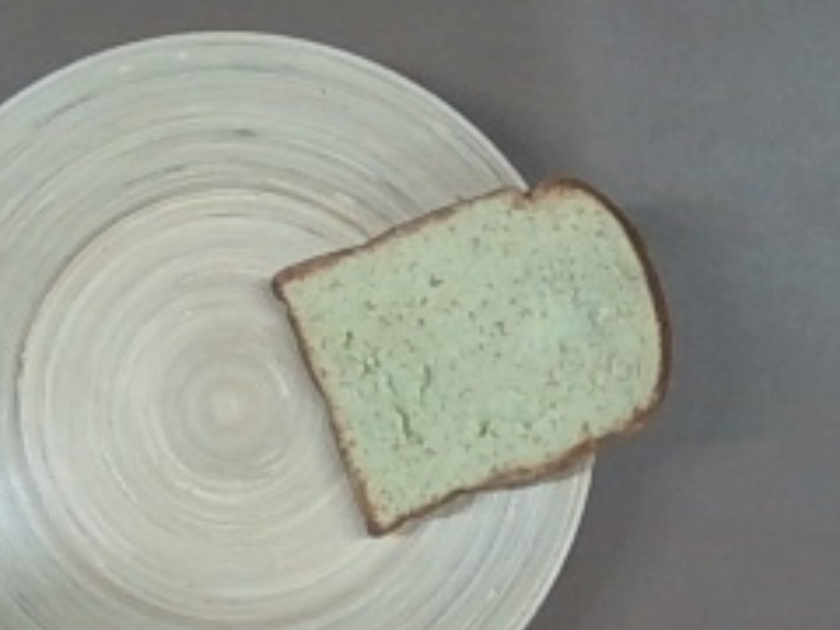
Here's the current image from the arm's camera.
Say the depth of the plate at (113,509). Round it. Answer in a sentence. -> I'd estimate 0.58 meters.
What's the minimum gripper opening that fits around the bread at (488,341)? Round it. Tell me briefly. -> Probably around 0.14 meters.
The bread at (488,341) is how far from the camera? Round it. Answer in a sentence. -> I'd say 0.53 meters.
